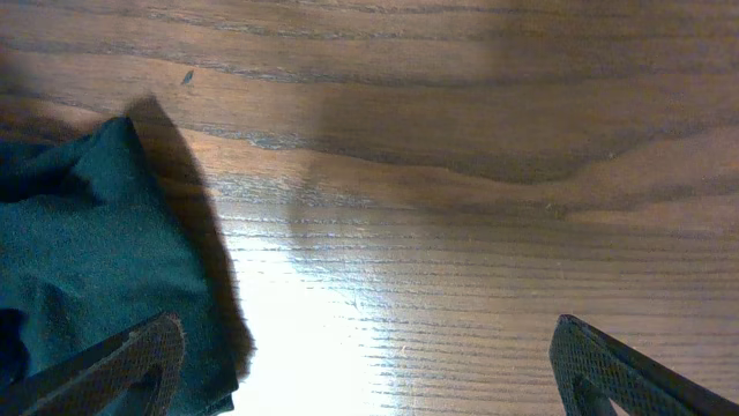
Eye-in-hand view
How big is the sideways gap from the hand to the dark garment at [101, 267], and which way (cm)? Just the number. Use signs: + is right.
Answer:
-10.4
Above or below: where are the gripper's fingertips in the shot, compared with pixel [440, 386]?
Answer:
Above.
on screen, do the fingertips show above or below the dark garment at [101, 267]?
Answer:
Below.
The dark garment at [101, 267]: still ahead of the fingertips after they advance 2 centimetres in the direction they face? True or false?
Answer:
True.
